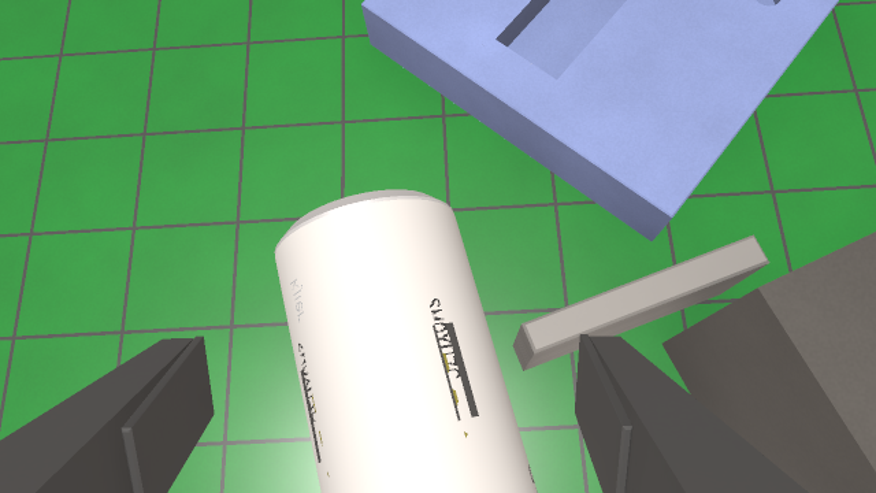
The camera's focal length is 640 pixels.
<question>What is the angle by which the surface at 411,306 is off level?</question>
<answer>18°.</answer>
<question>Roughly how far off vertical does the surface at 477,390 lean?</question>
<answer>47°.</answer>
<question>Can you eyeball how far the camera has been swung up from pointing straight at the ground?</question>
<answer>18°.</answer>
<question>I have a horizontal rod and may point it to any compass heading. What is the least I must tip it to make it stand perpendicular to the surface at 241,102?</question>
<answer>90°.</answer>
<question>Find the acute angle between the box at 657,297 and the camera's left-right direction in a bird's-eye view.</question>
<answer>21°.</answer>
